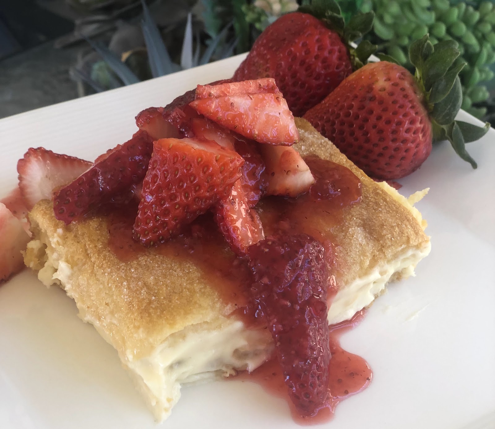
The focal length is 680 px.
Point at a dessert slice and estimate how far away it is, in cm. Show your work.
Pixel: (208, 278)
Opposite edges: (78, 305), (422, 234)
Span in pixels = √((422 - 78)² + (305 - 234)²) = 351 px
Actual span ≈ 9.2 cm
Distance from the camera = focal length × actual span / span in pixels = 680 × 9.2 / 351 = 17.8 cm
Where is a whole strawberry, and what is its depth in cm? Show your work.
Pixel: (397, 112)
Opposite edges: (328, 137), (460, 88)
Span in pixels = √((460 - 328)² + (137 - 88)²) = 141 px
Actual span ≈ 4.4 cm
Distance from the camera = focal length × actual span / span in pixels = 680 × 4.4 / 141 = 21.2 cm
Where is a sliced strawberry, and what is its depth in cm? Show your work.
Pixel: (295, 312)
Opposite edges: (282, 236), (313, 415)
Span in pixels = √((313 - 282)² + (415 - 236)²) = 182 px
Actual span ≈ 4.4 cm
Distance from the camera = focal length × actual span / span in pixels = 680 × 4.4 / 182 = 16.4 cm
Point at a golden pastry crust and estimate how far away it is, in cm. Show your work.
Pixel: (185, 284)
Opposite edges: (66, 290), (419, 216)
Span in pixels = √((419 - 66)² + (290 - 216)²) = 361 px
Actual span ≈ 9.4 cm
Distance from the camera = focal length × actual span / span in pixels = 680 × 9.4 / 361 = 17.7 cm
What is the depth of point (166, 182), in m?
0.168
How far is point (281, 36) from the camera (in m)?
0.233
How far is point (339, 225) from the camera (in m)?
0.187
